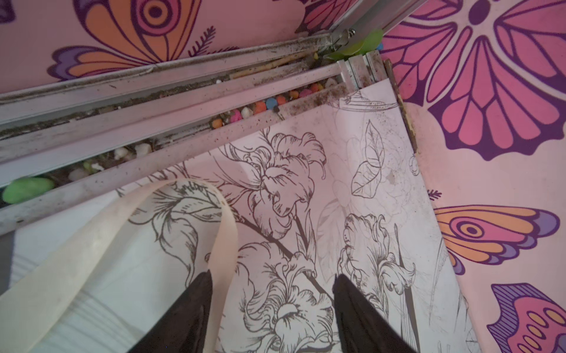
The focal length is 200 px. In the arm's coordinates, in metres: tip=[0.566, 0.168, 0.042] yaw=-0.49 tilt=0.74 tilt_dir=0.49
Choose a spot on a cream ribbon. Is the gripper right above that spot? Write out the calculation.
Cream ribbon: pixel (46, 293)
Where the gripper would land: (248, 269)
Gap right in the picture ≈ -0.087 m
Gap up in the picture ≈ 0.004 m
Picture right, in the arm's axes = (cos(yaw), sin(yaw)) = (cos(-0.49), sin(-0.49)) = (0.882, -0.471)
Picture up, in the arm's axes = (-sin(yaw), cos(yaw)) = (0.471, 0.882)
Move = gap right · picture right + gap up · picture up = -0.087 · (0.882, -0.471) + 0.004 · (0.471, 0.882) = (-0.075, 0.045) m
Target = tip + move = (0.566, 0.168) + (-0.075, 0.045) = (0.491, 0.213) m
Length of the move = √((-0.075)² + 0.045²) = 0.087 m
Lined up (within 0.02 m)? 0.087 ≥ 0.02, so no
